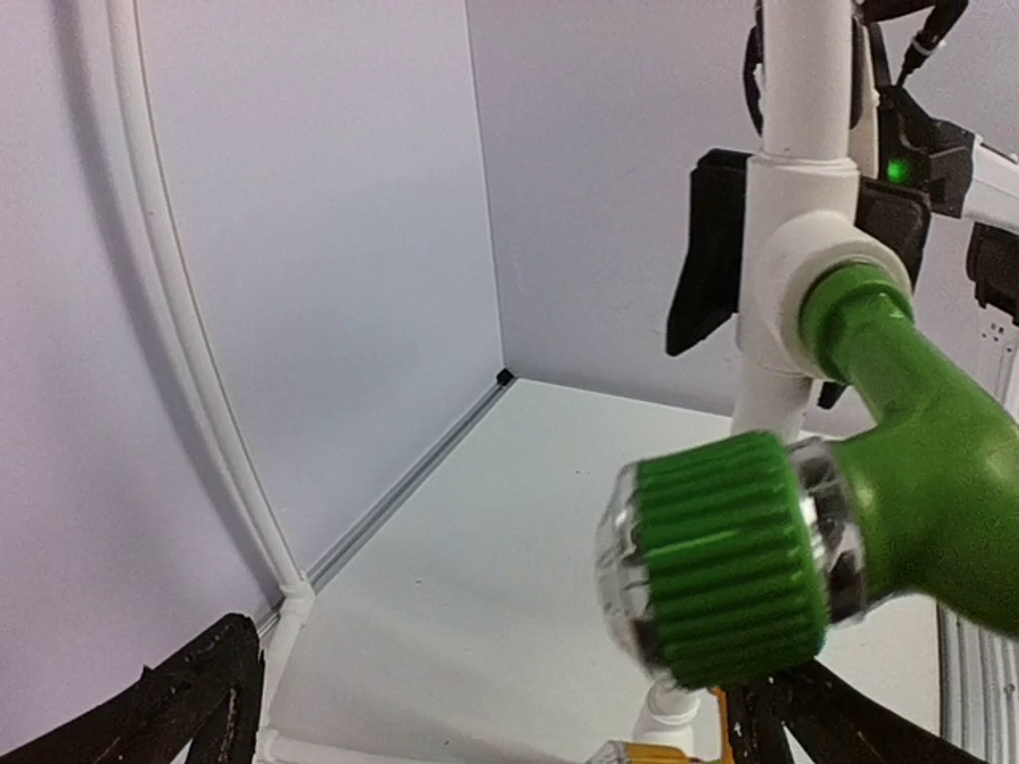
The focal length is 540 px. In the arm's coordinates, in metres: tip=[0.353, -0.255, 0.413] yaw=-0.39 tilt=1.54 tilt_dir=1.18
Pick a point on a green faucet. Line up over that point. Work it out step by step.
Green faucet: pixel (903, 516)
Spot straight below the gripper: below the picture
Gap right in the picture ≈ 0.070 m
Gap up in the picture ≈ -0.008 m (measured in the arm's xy plane; from this camera angle, the point appears above the landing spot)
Picture right, in the arm's axes = (cos(yaw), sin(yaw)) = (cos(-0.39), sin(-0.39)) = (0.925, -0.380)
Picture up, in the arm's axes = (-sin(yaw), cos(yaw)) = (0.380, 0.925)
Move = gap right * picture right + gap up * picture up = 0.070 * (0.925, -0.380) + (-0.008) * (0.380, 0.925) = (0.062, -0.034) m
Goal = tip + move = (0.353, -0.255) + (0.062, -0.034) = (0.415, -0.289) m
Distance to move = sqrt(0.062^2 + (-0.034)^2) = 0.071 m
Already lined up (within 0.02 m)? 0.071 >= 0.02, so no
